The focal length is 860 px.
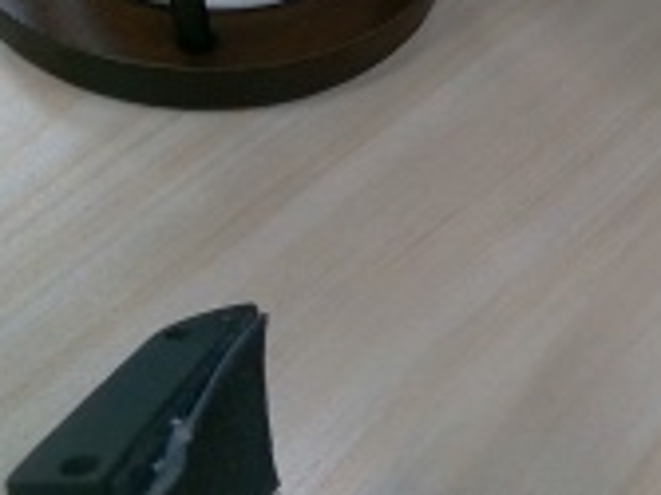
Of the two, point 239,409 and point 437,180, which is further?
point 437,180

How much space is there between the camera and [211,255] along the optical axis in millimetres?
165

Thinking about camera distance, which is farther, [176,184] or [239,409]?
[176,184]

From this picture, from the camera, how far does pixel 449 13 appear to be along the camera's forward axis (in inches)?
8.19

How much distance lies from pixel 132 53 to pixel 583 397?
0.109 m

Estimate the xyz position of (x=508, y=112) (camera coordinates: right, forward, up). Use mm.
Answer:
(40, 189, 30)

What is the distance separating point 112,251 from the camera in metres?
0.165

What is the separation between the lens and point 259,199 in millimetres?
173

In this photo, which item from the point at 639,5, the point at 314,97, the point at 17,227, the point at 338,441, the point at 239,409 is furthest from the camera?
the point at 639,5

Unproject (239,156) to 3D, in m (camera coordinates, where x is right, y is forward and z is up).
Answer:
(-0.017, 0.179, 0.018)

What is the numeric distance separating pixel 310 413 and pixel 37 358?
4.6 centimetres

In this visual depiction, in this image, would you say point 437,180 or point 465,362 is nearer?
point 465,362

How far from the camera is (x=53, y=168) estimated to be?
0.577ft

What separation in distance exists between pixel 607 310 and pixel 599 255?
13 millimetres

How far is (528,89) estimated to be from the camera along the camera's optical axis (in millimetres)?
194

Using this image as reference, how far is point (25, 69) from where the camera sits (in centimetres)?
19.1

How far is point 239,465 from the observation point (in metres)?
0.090

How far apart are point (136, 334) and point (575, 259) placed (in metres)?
0.083

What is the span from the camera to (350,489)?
138 millimetres

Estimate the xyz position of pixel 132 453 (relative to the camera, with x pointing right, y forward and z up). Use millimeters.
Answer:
(-15, 71, -16)

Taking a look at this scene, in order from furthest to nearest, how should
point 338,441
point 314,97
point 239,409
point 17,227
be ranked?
point 314,97, point 17,227, point 338,441, point 239,409

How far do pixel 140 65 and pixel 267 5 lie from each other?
3.0 centimetres

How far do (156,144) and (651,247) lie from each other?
0.102 meters
